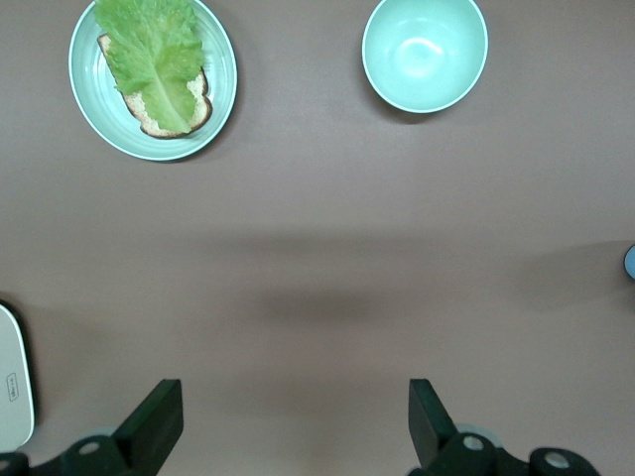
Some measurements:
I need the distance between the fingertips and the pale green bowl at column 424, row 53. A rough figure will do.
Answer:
0.42 meters
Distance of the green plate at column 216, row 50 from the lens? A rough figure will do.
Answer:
0.46 meters
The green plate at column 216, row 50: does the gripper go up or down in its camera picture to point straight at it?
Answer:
up
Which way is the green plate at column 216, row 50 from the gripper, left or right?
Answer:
left
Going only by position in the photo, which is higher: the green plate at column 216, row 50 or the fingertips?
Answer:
the green plate at column 216, row 50
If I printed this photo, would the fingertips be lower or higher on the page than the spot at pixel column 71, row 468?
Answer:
higher
